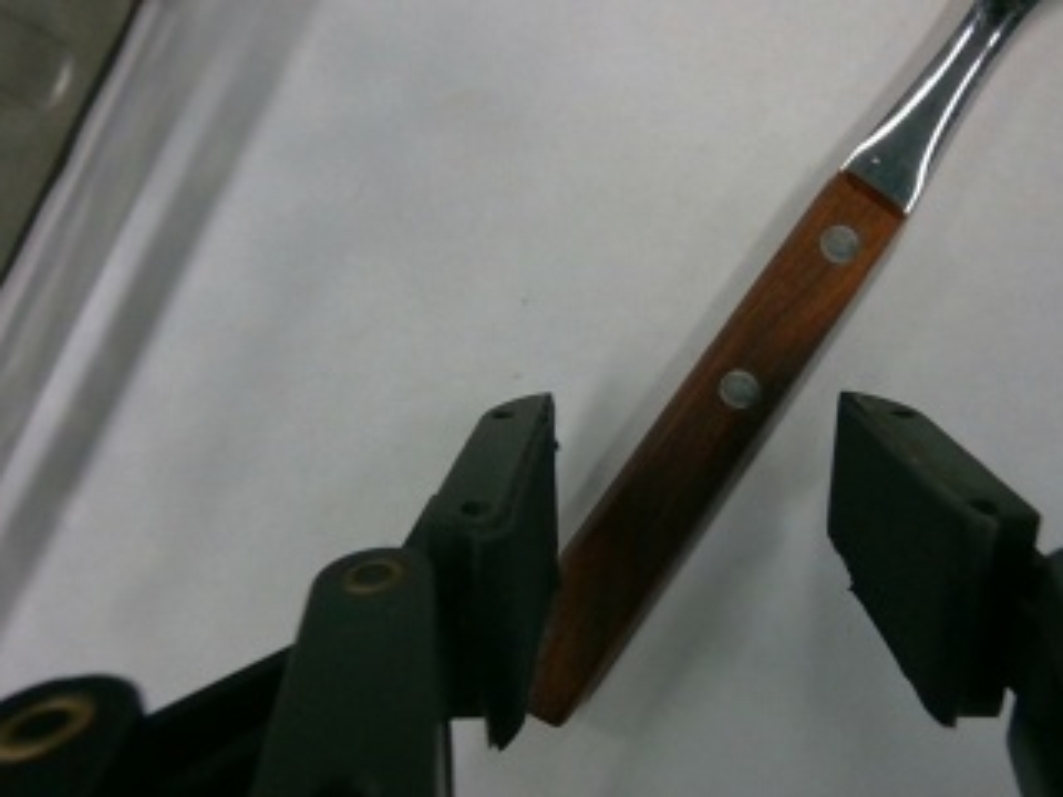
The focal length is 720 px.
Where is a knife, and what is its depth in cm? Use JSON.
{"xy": [626, 552], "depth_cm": 11.2}
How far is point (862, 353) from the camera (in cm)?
11.9
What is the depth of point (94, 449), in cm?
12.4
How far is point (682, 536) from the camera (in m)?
0.114
